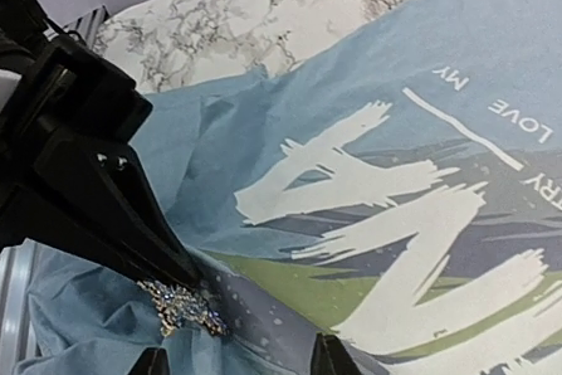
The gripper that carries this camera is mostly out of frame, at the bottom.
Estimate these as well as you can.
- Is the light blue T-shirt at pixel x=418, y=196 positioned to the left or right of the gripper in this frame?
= right
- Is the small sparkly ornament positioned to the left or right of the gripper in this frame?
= left
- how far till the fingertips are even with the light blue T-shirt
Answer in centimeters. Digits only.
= 11.9
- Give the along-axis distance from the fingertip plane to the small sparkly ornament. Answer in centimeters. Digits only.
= 5.6
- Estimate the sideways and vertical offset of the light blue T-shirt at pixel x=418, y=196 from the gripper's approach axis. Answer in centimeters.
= 10.2 right and 3.1 down
